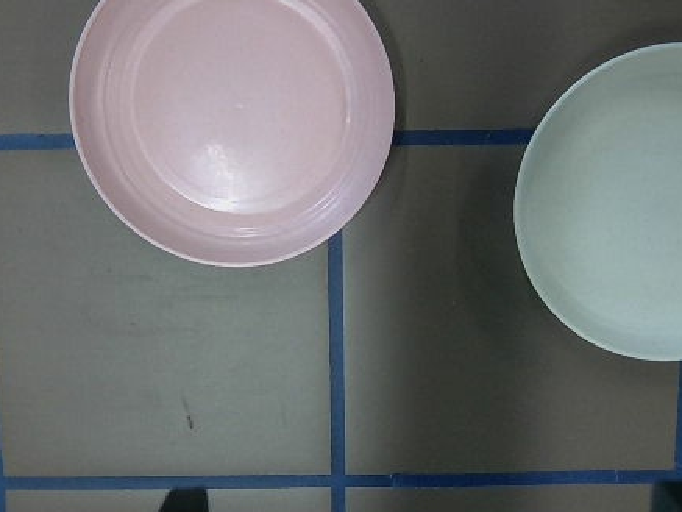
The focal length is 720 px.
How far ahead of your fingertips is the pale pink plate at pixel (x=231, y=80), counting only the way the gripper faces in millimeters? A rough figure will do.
322 millimetres
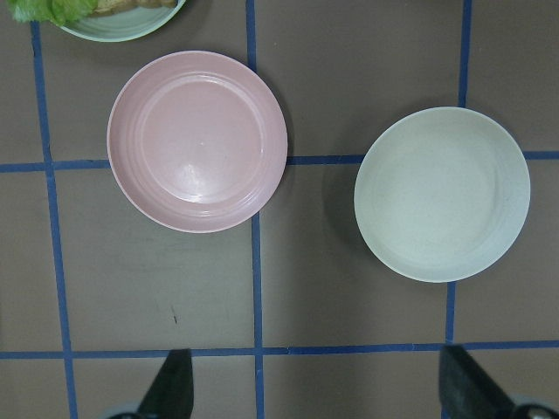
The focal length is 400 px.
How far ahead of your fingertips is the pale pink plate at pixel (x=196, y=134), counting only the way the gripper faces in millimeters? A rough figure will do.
326 millimetres
